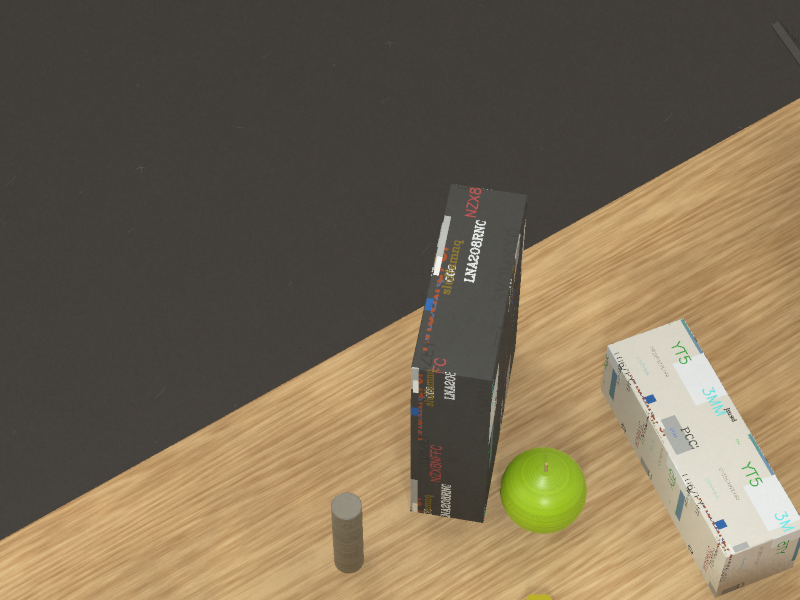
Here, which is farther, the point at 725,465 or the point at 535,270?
the point at 535,270

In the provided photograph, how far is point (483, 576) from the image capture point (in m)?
1.592

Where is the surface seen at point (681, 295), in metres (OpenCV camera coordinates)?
(0.236, -0.004, 1.739)

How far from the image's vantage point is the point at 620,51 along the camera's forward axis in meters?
2.807

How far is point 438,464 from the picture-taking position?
61.20 inches

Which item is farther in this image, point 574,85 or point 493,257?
point 574,85

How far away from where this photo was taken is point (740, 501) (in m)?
1.551

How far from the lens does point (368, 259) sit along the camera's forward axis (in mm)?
2613

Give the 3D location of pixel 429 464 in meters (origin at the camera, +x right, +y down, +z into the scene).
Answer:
(0.022, 0.124, 1.557)

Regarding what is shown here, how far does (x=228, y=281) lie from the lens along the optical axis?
2.595 metres

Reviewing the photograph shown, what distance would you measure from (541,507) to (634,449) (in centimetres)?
12.2

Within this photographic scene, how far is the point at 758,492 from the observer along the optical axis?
1555 millimetres

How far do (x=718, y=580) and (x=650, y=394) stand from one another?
5.99 inches

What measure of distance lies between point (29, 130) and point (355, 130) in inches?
16.93

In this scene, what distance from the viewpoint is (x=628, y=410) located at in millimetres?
1634

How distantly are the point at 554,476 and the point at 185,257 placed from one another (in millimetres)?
1129

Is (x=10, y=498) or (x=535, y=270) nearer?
(x=535, y=270)

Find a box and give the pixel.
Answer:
(465, 352)
